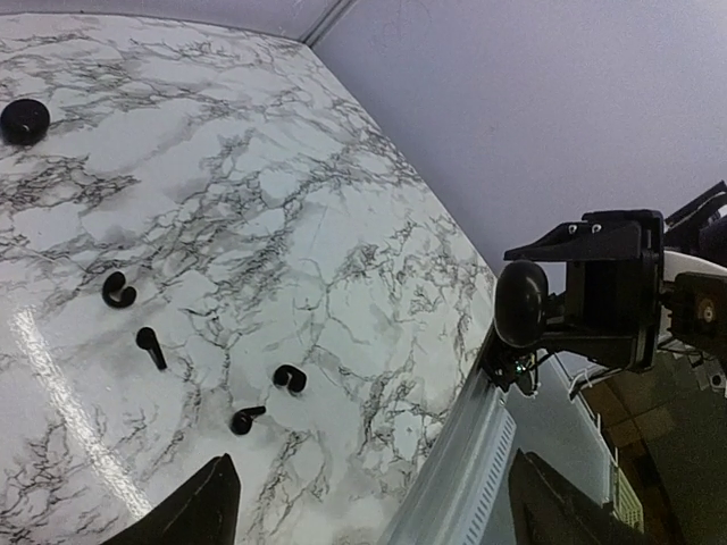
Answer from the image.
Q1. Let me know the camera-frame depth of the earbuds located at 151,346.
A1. 23.7 centimetres

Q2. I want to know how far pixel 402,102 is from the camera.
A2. 76.6 centimetres

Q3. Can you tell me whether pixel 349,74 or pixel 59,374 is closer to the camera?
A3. pixel 59,374

